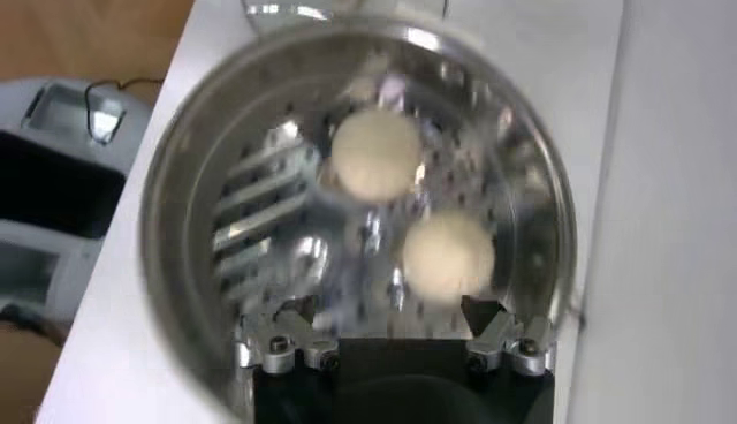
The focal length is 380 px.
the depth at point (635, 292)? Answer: I'd say 516 millimeters.
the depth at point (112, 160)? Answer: I'd say 904 millimeters.
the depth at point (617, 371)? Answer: I'd say 494 millimeters.
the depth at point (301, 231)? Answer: I'd say 315 millimeters.
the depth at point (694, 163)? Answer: I'd say 569 millimeters.
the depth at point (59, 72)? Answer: I'd say 1124 millimeters.
